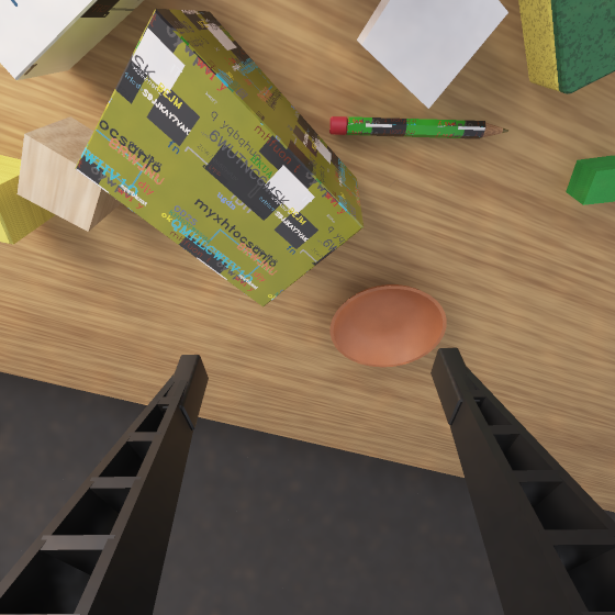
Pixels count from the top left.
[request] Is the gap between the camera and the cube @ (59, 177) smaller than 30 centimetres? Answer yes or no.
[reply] Yes.
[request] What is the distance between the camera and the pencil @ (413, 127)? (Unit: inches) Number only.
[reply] 7.8
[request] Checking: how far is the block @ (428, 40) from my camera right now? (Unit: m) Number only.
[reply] 0.146
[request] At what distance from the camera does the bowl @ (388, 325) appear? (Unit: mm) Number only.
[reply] 313
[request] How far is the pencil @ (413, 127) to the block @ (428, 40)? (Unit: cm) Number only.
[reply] 5.5
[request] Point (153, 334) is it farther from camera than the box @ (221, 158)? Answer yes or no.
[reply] Yes.
